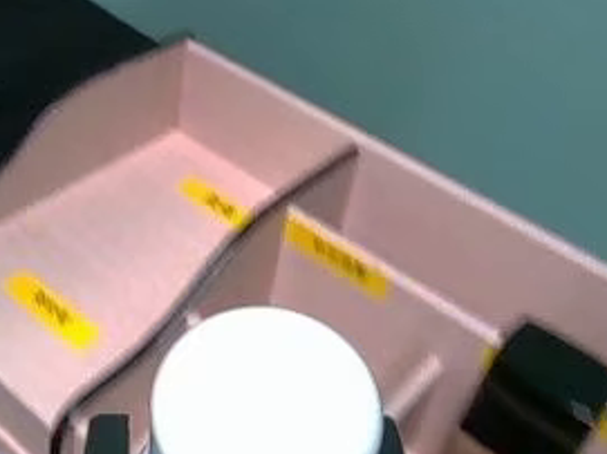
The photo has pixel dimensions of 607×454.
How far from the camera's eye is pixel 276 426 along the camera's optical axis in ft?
0.418

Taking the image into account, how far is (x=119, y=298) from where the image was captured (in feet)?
1.208

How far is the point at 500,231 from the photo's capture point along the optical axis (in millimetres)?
373

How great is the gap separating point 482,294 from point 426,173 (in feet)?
0.190

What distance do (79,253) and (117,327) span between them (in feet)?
0.151

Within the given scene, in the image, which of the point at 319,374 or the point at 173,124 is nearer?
the point at 319,374

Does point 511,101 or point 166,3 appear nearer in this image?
point 511,101

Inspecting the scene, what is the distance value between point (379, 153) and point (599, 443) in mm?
145

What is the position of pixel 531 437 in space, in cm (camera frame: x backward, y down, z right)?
(-29.9, 6.7, 7.3)

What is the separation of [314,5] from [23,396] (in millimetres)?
359

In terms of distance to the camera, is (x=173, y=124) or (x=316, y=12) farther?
(x=316, y=12)

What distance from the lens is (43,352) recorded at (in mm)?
339

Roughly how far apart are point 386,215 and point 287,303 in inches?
2.38

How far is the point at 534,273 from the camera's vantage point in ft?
1.222

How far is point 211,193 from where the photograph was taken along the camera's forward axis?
0.433 meters

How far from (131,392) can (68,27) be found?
44.8 cm

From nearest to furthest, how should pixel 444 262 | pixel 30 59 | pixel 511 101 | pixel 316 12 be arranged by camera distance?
1. pixel 444 262
2. pixel 511 101
3. pixel 316 12
4. pixel 30 59

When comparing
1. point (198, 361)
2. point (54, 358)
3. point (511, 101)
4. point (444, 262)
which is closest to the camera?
point (198, 361)

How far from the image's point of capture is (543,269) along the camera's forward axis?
368 millimetres

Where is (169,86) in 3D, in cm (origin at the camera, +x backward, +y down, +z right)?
(-44.1, -7.2, -6.8)

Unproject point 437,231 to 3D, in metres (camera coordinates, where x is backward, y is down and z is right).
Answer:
(-0.392, 0.001, 0.057)

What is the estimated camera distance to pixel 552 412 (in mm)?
289

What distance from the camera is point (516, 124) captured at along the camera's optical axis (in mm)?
534
